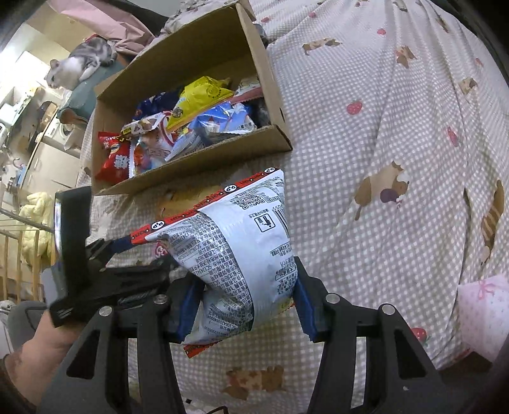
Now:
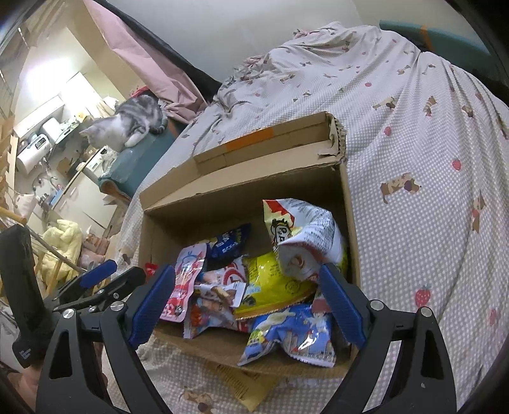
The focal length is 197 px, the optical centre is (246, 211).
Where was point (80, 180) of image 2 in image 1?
[41, 150]
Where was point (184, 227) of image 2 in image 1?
[132, 109]
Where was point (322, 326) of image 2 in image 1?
[238, 109]
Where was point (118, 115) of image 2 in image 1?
[71, 57]
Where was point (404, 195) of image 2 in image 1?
[324, 48]
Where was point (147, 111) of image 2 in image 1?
[97, 49]
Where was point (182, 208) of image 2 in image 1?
[127, 79]
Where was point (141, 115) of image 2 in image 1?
[91, 54]
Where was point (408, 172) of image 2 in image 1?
[329, 36]
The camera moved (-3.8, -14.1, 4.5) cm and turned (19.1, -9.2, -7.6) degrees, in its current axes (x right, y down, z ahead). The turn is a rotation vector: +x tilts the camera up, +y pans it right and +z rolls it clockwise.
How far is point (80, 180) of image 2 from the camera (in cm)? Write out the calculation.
In image 1: (41, 150)
Lens distortion: too large to triangulate
Depth: about 187.2 cm
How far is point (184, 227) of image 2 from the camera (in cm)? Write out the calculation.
In image 1: (132, 109)
Lens distortion: too large to triangulate
Depth: about 34.2 cm
